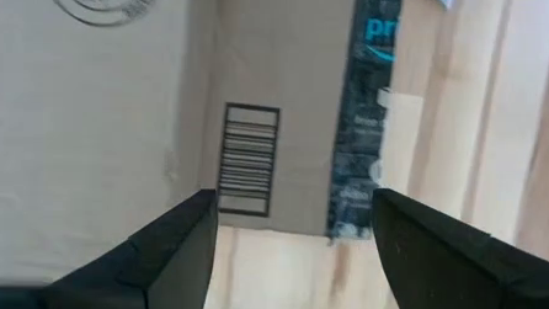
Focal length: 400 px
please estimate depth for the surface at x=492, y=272 2.5 in
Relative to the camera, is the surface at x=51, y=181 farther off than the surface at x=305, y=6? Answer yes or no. No
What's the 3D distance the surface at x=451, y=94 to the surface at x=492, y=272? 9.8 in
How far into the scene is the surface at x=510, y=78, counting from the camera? 11.4 in
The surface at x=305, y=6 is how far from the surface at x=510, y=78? 6.2 in
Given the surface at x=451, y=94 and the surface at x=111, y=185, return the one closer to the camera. The surface at x=111, y=185
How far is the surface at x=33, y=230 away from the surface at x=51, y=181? 0.9 in
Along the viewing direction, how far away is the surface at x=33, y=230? 6.5 in
